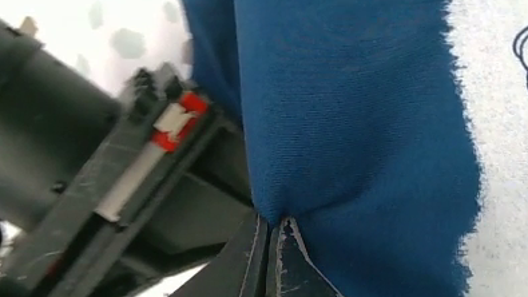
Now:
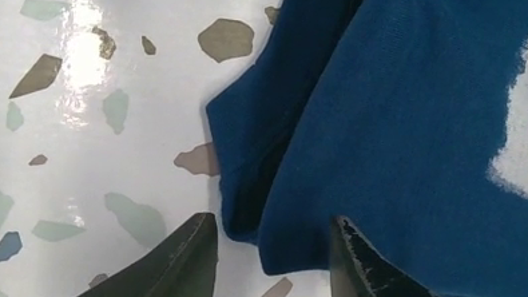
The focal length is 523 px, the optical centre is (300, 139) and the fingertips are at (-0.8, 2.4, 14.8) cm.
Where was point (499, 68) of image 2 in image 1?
[441, 279]
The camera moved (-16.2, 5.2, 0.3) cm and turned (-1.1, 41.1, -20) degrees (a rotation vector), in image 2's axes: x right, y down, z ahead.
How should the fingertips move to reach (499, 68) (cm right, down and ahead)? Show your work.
Match in image 1: (441, 279)
Lens distortion: small
Without the rotation = (441, 279) rotated by (1.1, -41.1, 20) degrees = (-11, 254)
Shift in x = -11 − 499 = -510 px
Pixels from centre = -11 − 300 = -311 px
Depth = (focal length × move right − pixels from centre × move ahead) ÷ shift = (523 × (-16.2) − (-311) × 0.3) ÷ (-510) = (-8472.6 − (-93.3)) ÷ (-510) = -8379.3 ÷ (-510) = 16.4 cm
Right of the camera = (x − centre x) × depth ÷ focal length = (499 − 300) × 16.4 ÷ 523 = 6.2 cm
Down from the camera = (y − centre y) × depth ÷ focal length = (68 − 139) × 16.4 ÷ 523 = -2.2 cm
Offset = (right, down, depth) − fingertips = (6.2, -2.2, 16.4) − (-0.8, 2.4, 14.8) = (7.0, -4.6, 1.6) cm
Between the fingers? no
